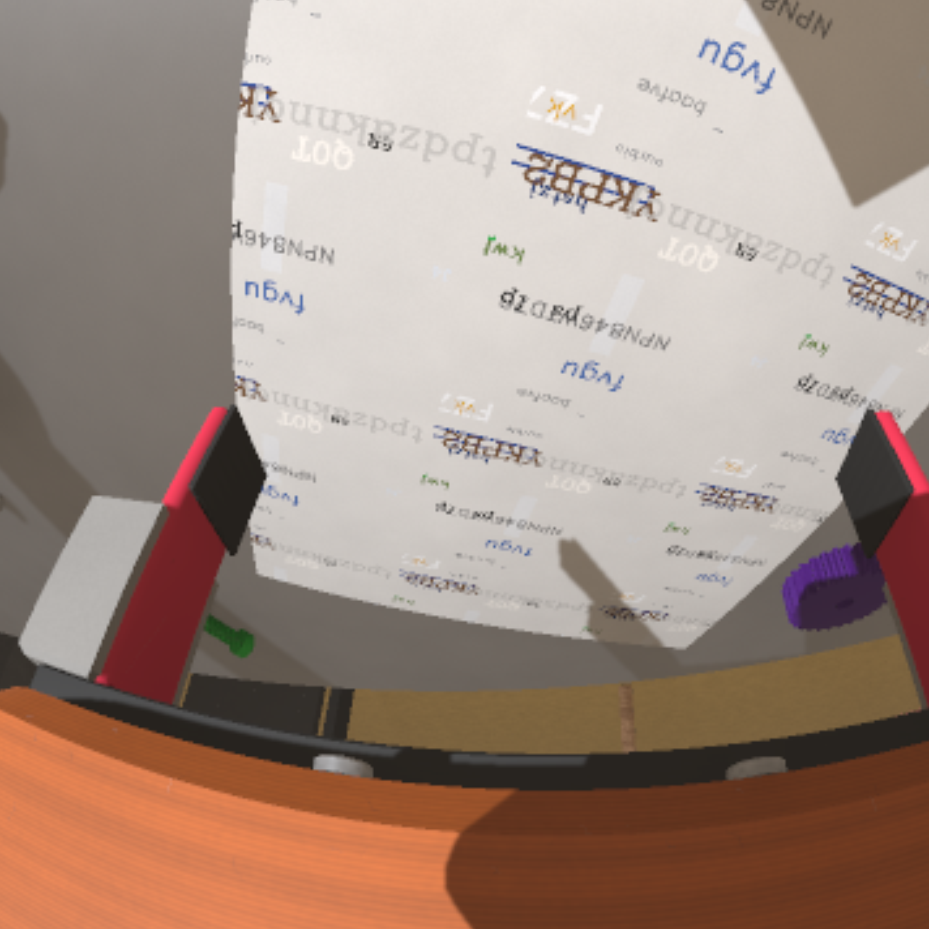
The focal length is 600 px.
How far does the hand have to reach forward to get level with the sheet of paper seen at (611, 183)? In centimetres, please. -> 5.8 cm.
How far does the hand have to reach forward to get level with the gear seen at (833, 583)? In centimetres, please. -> 4.7 cm.
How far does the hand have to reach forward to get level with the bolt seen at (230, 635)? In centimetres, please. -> 5.5 cm.
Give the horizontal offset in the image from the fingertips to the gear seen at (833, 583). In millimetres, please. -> Right: 112 mm.
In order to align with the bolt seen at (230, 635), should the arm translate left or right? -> Left.
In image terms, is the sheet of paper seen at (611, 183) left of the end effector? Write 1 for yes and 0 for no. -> 0
